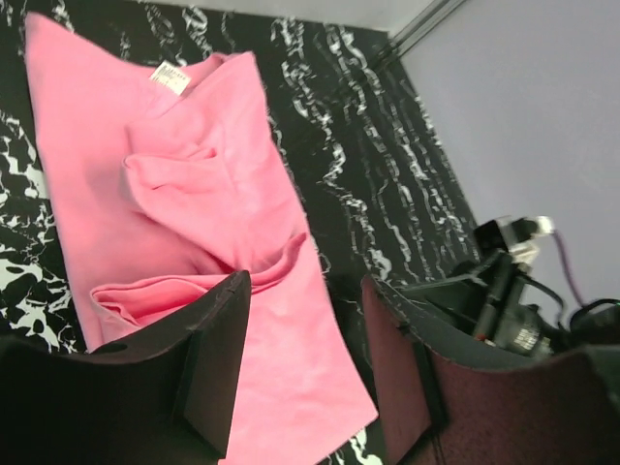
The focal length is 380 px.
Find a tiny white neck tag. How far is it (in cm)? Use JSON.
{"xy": [167, 75], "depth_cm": 37.1}
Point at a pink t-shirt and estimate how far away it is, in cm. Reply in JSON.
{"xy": [172, 196], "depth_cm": 28.9}
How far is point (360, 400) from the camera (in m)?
0.366
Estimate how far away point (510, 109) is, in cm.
59.6
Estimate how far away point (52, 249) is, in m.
0.278
